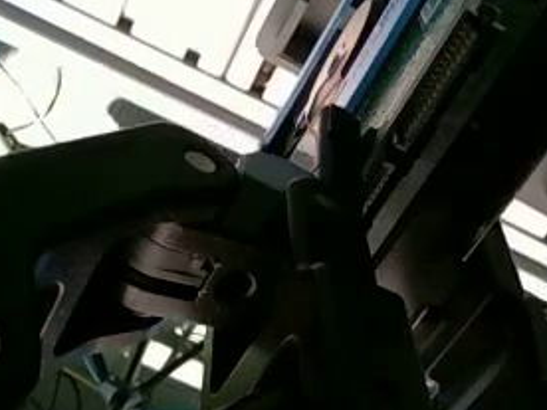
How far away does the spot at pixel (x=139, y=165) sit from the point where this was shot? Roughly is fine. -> ~4 in
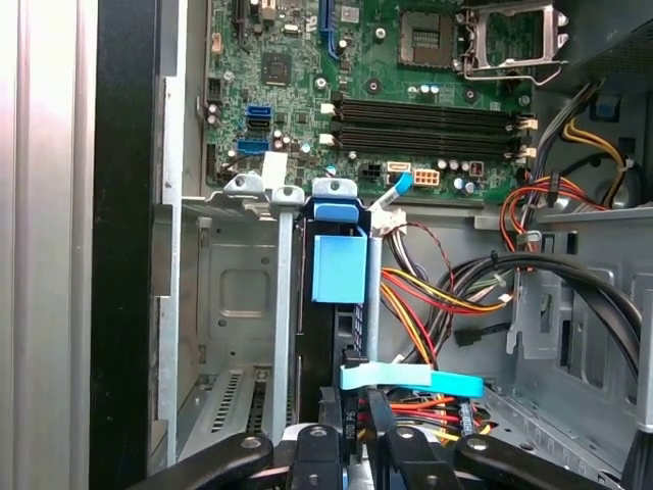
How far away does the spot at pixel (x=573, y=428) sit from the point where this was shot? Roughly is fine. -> ~10 in
